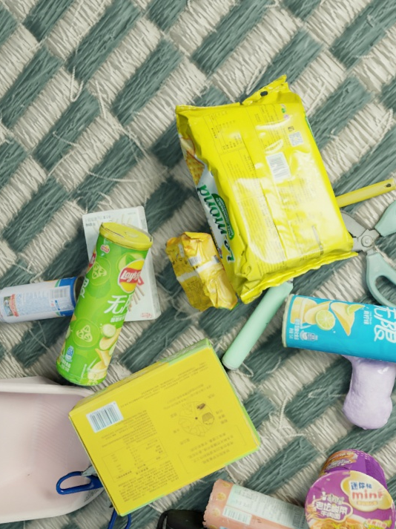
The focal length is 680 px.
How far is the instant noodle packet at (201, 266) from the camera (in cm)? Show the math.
Opposite edges: (185, 231), (217, 308)
Actual size across the view: about 10.5 cm
Size in the image = sqrt((217 - 185)^2 + (308 - 231)^2) = 83 px
Distance = focal length * actual size / size in the image = 680 * 10.5 / 83 = 86.0 cm
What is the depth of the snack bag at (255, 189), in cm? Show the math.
Opposite edges: (180, 105), (251, 301)
Actual size across the view: about 24.7 cm
Size in the image = sqrt((251 - 180)^2 + (301 - 105)^2) = 208 px
Distance = focal length * actual size / size in the image = 680 * 24.7 / 208 = 80.8 cm
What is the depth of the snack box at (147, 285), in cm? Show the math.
Opposite edges: (112, 209), (130, 321)
Actual size across the view: about 15.7 cm
Size in the image = sqrt((130 - 112)^2 + (321 - 209)^2) = 113 px
Distance = focal length * actual size / size in the image = 680 * 15.7 / 113 = 94.5 cm
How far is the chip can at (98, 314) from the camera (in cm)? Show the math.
Opposite edges: (128, 225), (77, 385)
Actual size across the view: about 22.3 cm
Size in the image = sqrt((128 - 77)^2 + (385 - 225)^2) = 168 px
Distance = focal length * actual size / size in the image = 680 * 22.3 / 168 = 90.3 cm
